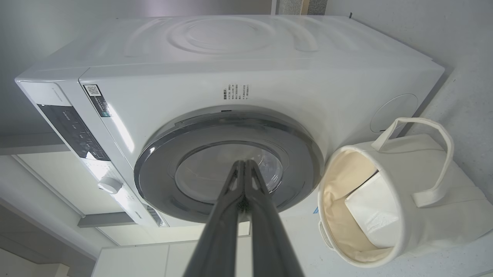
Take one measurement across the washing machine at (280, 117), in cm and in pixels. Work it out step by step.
Real span ~ 80.4 cm
Edge pixels: (50, 125), (412, 114)
Span in pixels = sqrt((412 - 50)**2 + (125 - 114)**2) = 362 px
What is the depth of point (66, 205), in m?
1.789
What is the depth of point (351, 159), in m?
0.497
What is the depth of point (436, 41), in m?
0.403
